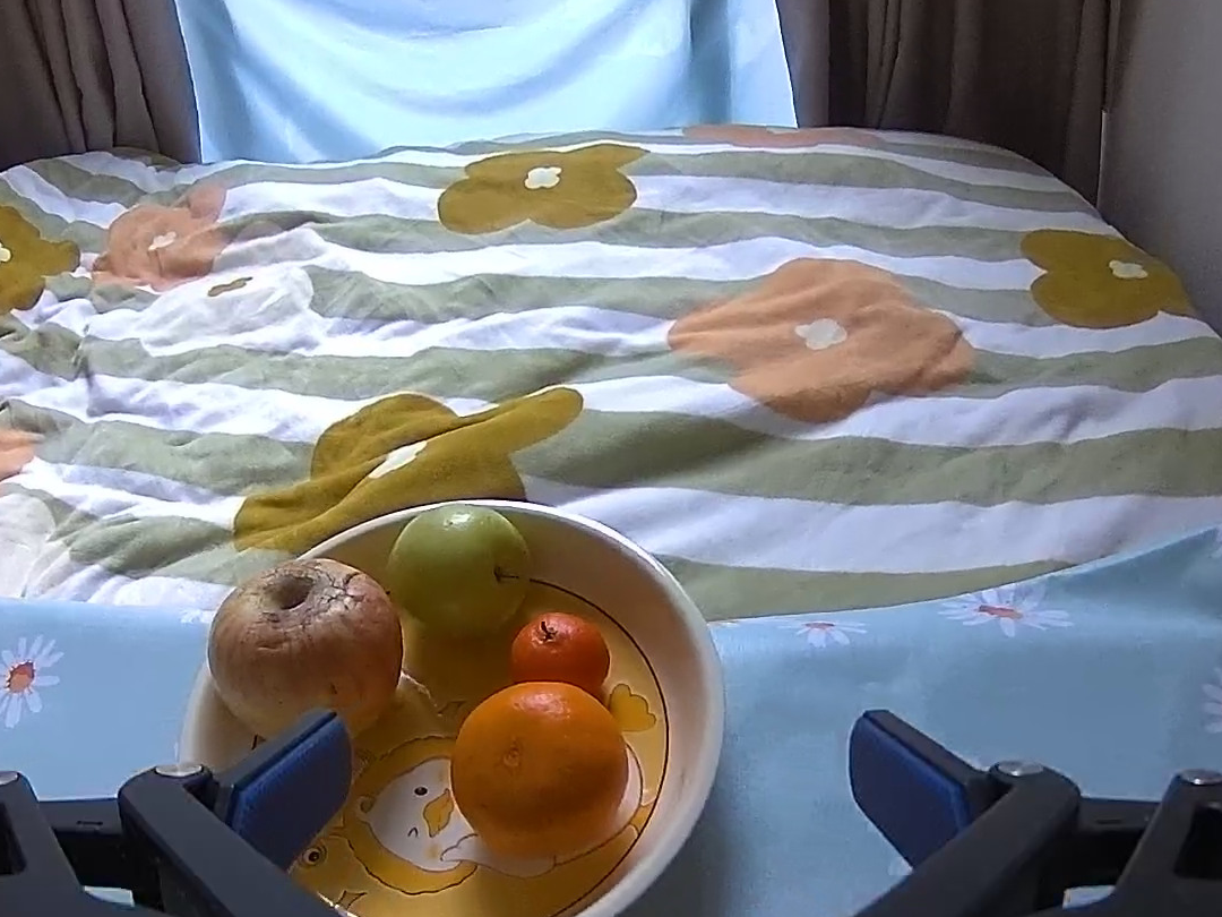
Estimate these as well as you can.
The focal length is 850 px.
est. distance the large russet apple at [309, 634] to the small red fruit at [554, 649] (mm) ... 88
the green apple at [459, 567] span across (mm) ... 55
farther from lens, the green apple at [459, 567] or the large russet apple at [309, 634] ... green apple
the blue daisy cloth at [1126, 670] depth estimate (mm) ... 305
